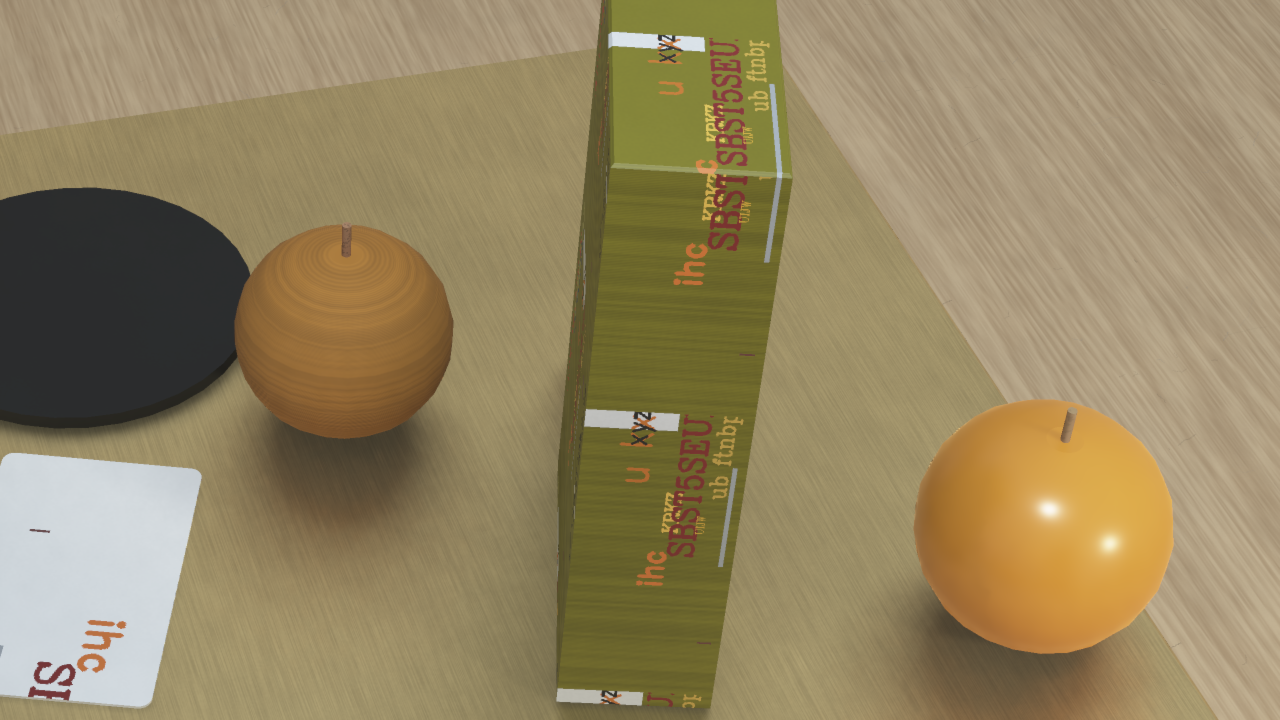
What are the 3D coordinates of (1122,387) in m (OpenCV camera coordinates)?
(0.302, 0.017, 1.777)

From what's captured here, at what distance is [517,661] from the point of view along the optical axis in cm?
73.2

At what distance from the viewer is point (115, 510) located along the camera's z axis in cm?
75.9

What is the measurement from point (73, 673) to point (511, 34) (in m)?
1.325

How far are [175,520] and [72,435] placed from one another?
0.045 meters

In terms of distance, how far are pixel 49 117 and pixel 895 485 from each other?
1202mm

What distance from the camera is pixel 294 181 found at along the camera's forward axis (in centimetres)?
87.2

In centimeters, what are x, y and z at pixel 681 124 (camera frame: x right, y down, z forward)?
(0.9, -5.1, 62.1)

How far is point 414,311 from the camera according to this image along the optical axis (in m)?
0.760

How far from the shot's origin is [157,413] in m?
0.790

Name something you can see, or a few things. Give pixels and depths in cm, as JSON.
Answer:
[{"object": "box", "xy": [667, 342], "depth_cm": 64.2}]

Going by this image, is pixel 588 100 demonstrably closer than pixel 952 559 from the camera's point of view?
No

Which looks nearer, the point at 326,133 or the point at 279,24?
the point at 326,133

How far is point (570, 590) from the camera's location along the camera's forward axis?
695mm

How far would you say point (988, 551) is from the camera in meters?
0.714

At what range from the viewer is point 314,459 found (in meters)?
0.781

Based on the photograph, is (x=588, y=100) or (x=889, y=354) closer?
(x=889, y=354)

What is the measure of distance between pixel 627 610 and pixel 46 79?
1.304 metres
